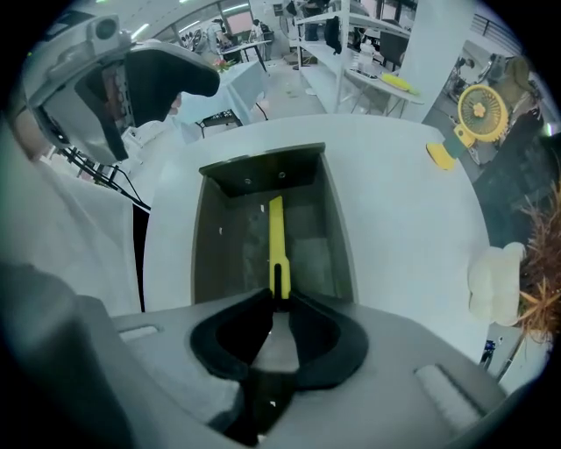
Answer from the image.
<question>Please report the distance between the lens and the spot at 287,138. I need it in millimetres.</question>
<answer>171 millimetres</answer>
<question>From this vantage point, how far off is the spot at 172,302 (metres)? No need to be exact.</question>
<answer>0.13 metres</answer>
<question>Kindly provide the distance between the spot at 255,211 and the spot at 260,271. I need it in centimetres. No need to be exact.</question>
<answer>6 centimetres</answer>
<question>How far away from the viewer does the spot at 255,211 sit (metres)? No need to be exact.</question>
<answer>0.14 metres</answer>
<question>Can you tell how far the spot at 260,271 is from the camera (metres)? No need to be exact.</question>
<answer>0.12 metres</answer>
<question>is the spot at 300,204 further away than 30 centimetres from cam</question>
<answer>no</answer>
